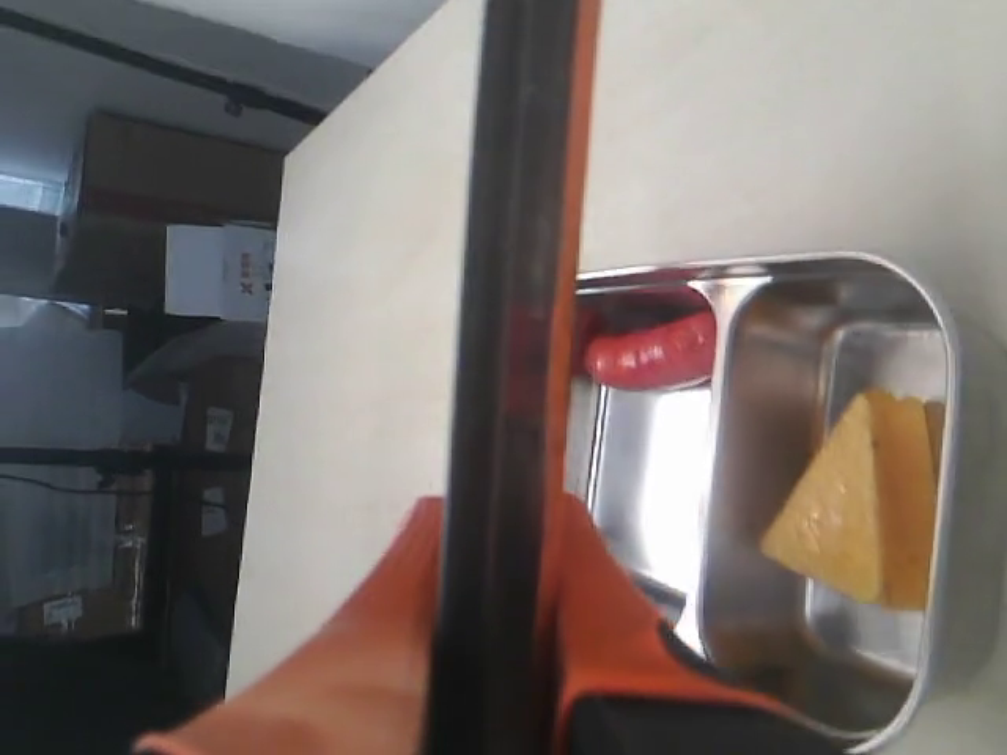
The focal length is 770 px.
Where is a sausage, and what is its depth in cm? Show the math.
Position in the image: (649, 351)
Endpoints: (646, 329), (660, 389)
Span in pixels = √((660 - 646)² + (389 - 329)²) = 62 px
Physical span ≈ 2.8 cm
Distance = focal length · physical span / span in pixels = 770 · 2.8 / 62 = 34.8 cm
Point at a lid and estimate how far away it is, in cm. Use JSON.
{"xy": [512, 236], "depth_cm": 7.5}
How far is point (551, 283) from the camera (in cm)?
7.6
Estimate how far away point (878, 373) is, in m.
0.279
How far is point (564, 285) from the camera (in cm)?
7.6
